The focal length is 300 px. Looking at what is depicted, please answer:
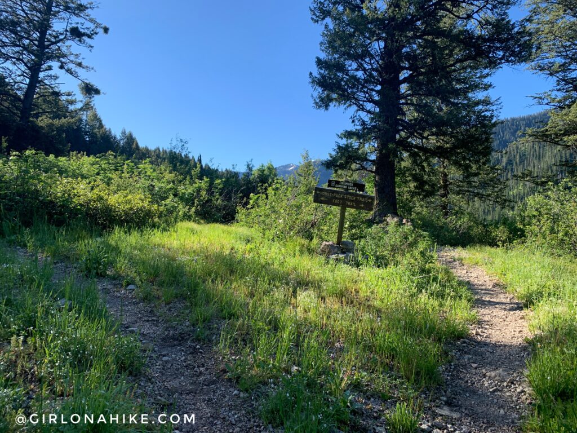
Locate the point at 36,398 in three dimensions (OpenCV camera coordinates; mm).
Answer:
(-1724, 1246, 2051)

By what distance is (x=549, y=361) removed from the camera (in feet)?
9.49

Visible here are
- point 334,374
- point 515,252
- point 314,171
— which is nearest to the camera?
point 334,374

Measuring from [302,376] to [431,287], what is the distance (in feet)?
11.5

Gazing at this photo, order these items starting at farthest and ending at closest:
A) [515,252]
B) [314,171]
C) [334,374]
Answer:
[314,171]
[515,252]
[334,374]

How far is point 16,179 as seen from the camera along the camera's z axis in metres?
7.32

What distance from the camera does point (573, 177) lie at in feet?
49.8

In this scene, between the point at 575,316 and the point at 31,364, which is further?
the point at 575,316

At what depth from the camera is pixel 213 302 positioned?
13.2 ft

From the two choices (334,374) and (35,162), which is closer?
(334,374)

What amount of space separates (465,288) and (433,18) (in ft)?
36.3

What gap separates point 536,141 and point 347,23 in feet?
44.8

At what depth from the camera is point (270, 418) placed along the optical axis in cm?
228

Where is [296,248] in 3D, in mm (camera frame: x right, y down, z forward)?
(184, 785, 7266)

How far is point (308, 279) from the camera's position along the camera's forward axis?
529 centimetres

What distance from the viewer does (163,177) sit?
52.0 ft

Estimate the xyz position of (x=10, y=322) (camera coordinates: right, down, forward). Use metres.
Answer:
(-2.67, 1.02, 2.89)

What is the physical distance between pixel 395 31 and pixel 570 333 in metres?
11.8

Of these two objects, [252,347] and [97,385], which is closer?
[97,385]

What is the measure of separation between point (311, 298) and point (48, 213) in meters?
6.96

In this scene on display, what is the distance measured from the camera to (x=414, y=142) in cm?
1384

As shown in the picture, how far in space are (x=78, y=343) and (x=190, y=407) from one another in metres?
1.15

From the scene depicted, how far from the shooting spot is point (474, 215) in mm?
16375
